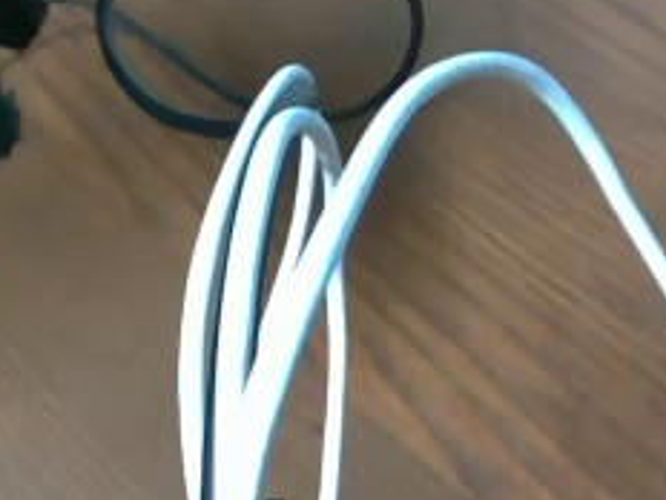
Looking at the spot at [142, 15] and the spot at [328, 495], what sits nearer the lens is the spot at [328, 495].
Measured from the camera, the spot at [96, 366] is 14.1 inches away.
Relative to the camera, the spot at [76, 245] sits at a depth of 15.3 inches.
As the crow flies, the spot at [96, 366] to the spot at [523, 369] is 6.4 inches.
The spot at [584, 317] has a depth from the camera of 14.2 inches.
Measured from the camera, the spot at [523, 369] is 13.8 inches away.
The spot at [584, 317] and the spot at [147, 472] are 6.8 inches apart.
